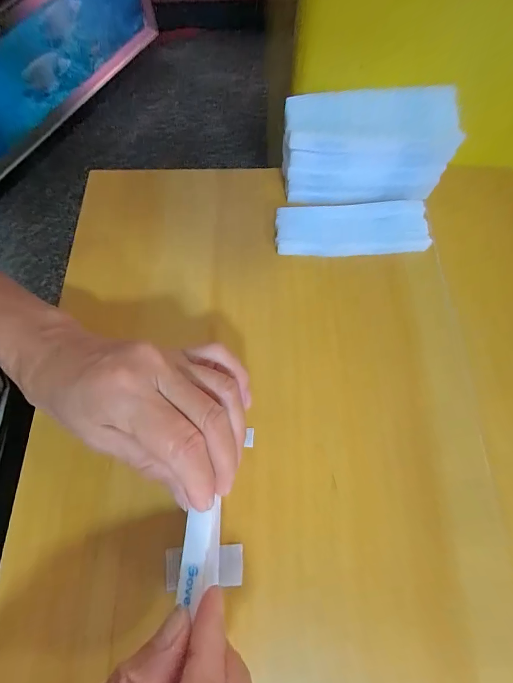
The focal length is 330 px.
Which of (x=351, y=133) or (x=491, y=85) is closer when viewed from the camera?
(x=351, y=133)

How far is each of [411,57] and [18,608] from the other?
0.492 m

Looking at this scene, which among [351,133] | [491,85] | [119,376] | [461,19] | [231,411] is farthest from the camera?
[491,85]

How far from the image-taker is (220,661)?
13.1cm

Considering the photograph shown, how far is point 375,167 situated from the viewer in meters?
0.254

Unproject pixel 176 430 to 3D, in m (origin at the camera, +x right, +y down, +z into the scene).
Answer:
(-0.036, 0.040, 0.148)

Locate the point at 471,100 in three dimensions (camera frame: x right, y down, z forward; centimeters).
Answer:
(21.2, -23.8, 32.5)

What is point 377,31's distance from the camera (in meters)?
0.253

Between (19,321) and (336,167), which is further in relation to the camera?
(336,167)

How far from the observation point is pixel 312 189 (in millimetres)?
276

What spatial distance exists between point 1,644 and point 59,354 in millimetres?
168

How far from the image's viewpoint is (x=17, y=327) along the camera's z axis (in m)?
0.190

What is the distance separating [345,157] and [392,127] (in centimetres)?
3.5

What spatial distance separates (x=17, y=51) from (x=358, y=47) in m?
0.996

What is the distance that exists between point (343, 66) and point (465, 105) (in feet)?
0.467

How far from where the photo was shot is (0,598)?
19.4 cm

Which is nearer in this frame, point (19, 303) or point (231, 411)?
point (231, 411)

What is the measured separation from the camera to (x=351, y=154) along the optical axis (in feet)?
0.801

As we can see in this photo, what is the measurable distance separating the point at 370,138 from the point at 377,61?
0.109 metres

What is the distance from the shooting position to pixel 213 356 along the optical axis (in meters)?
0.191

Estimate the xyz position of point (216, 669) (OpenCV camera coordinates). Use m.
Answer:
(-0.016, 0.127, 0.128)

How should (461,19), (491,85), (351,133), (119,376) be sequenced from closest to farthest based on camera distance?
(119,376)
(351,133)
(461,19)
(491,85)

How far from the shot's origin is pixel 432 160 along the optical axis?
0.825 ft
